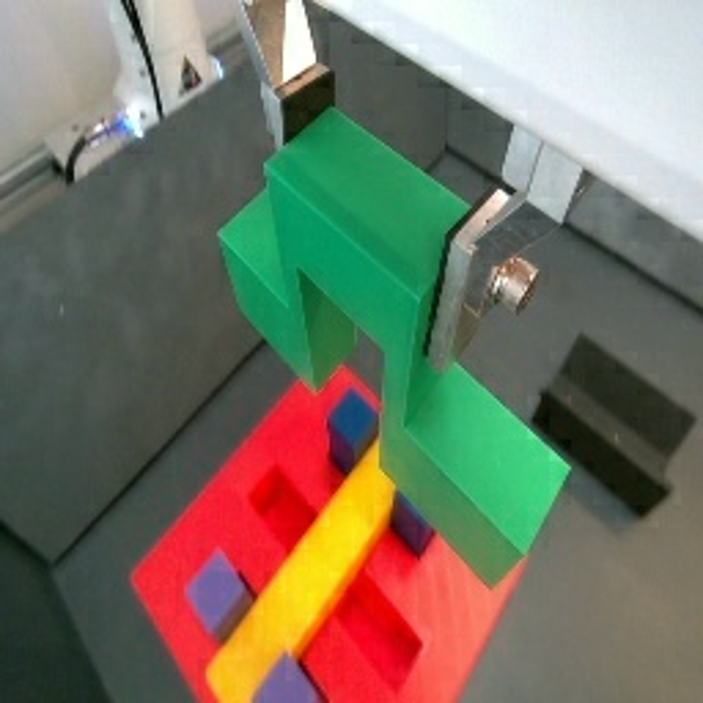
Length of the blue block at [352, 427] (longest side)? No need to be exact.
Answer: 0.05 meters
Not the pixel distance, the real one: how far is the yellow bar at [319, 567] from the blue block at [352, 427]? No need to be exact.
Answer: 0.08 meters
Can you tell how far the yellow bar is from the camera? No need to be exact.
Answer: 0.32 meters
